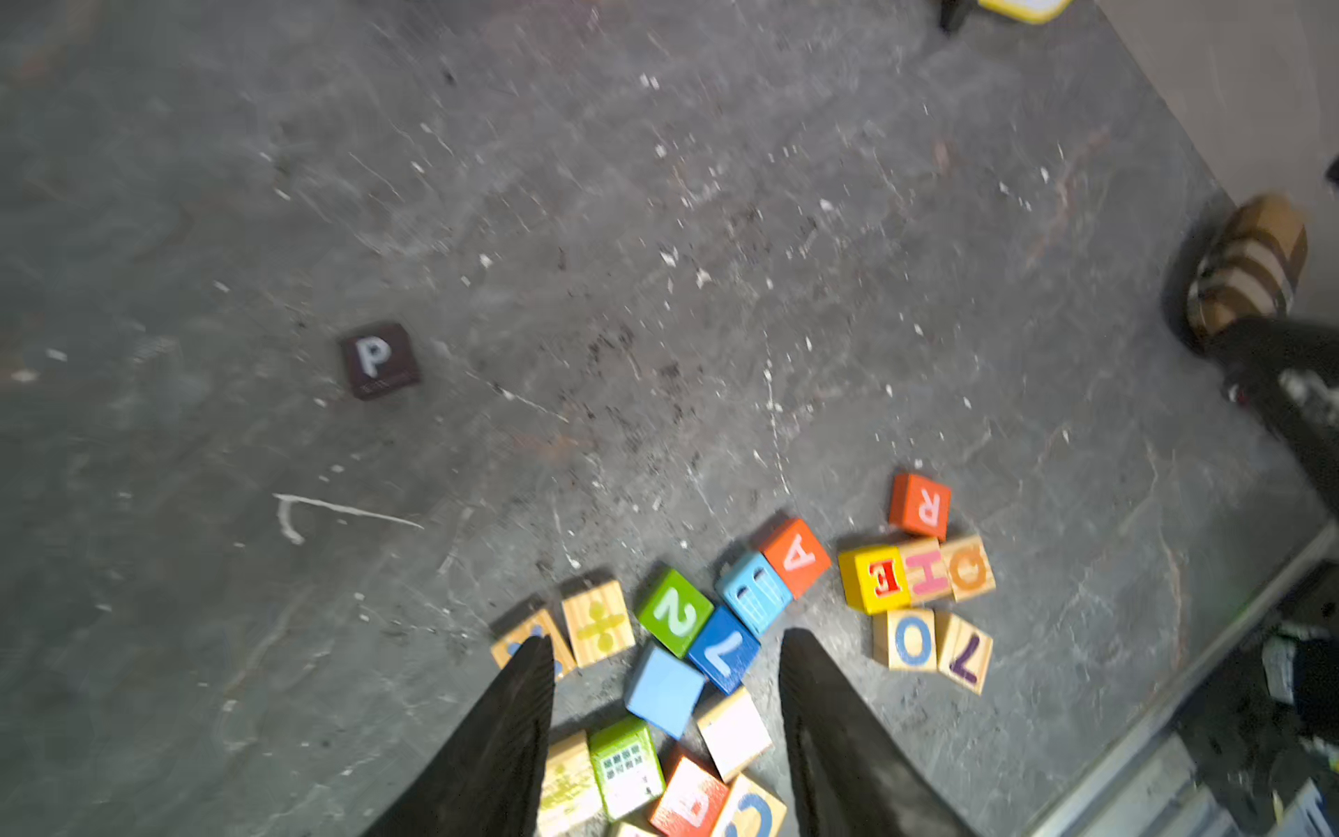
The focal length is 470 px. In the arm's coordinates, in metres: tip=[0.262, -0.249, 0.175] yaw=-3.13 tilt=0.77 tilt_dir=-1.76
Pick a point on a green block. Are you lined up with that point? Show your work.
Green block: at (630, 780)
Going straight down, the gripper lands at: (612, 594)
Offset right in the picture ~ 0.010 m
Offset up in the picture ~ -0.076 m
Picture right, in the arm's axes = (cos(yaw), sin(yaw)) = (cos(-3.13), sin(-3.13)) = (-1.000, -0.012)
Picture up, in the arm's axes = (-sin(yaw), cos(yaw)) = (0.012, -1.000)
Move = offset right * picture right + offset up * picture up = 0.010 * (-1.000, -0.012) + (-0.076) * (0.012, -1.000) = (-0.011, 0.076) m
Target = tip + move = (0.262, -0.249) + (-0.011, 0.076) = (0.251, -0.173) m
Length of the move = sqrt((-0.011)**2 + 0.076**2) = 0.077 m
Lined up (within 0.02 m)? 0.077 >= 0.02, so no
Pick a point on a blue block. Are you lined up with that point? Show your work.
Blue block: at (667, 684)
Going straight down, the gripper lands at: (612, 594)
Offset right in the picture ~ 0.028 m
Offset up in the picture ~ -0.040 m
Picture right, in the arm's axes = (cos(yaw), sin(yaw)) = (cos(-3.13), sin(-3.13)) = (-1.000, -0.012)
Picture up, in the arm's axes = (-sin(yaw), cos(yaw)) = (0.012, -1.000)
Move = offset right * picture right + offset up * picture up = 0.028 * (-1.000, -0.012) + (-0.040) * (0.012, -1.000) = (-0.028, 0.040) m
Target = tip + move = (0.262, -0.249) + (-0.028, 0.040) = (0.234, -0.209) m
Length of the move = sqrt((-0.028)**2 + 0.040**2) = 0.049 m
Lined up (within 0.02 m)? 0.049 >= 0.02, so no
